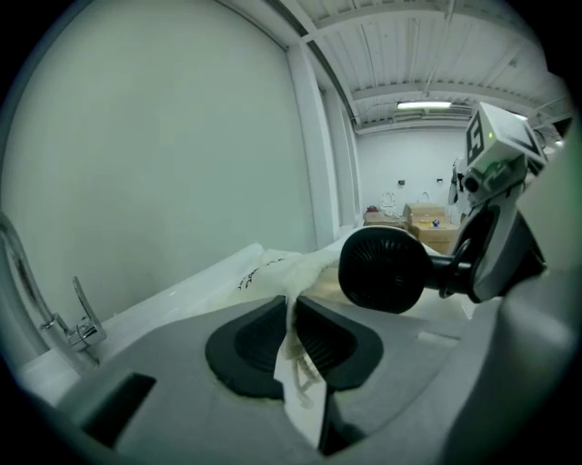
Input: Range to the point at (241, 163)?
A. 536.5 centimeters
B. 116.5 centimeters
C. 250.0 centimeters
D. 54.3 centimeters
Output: D. 54.3 centimeters
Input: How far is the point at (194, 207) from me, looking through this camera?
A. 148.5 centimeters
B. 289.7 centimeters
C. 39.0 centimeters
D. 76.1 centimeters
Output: C. 39.0 centimeters
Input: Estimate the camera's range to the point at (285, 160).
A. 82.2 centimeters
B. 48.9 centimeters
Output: A. 82.2 centimeters
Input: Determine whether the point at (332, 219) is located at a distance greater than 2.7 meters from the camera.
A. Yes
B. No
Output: B. No
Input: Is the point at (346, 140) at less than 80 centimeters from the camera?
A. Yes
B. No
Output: B. No
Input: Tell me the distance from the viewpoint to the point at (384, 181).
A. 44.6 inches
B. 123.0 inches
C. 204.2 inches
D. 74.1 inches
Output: B. 123.0 inches
